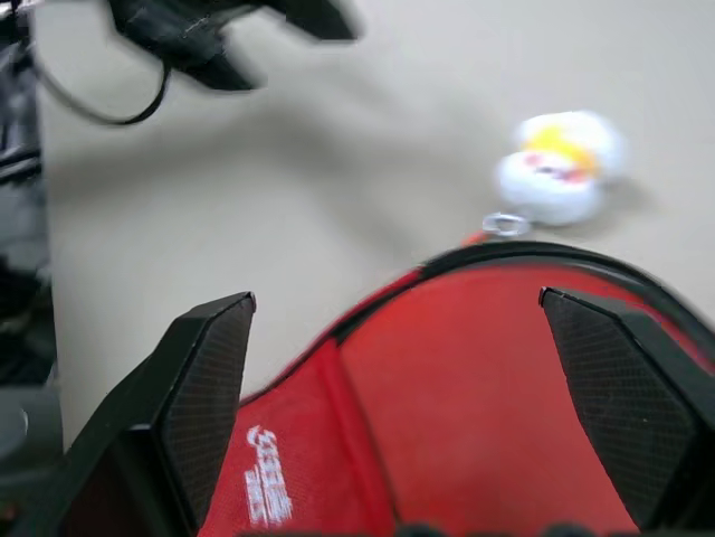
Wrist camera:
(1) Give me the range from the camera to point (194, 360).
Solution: Its depth is about 2.7 in.
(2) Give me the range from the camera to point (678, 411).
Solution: Its depth is about 2.4 in.
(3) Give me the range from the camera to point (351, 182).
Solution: Its depth is about 11.2 in.
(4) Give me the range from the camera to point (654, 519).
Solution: Its depth is about 2.6 in.
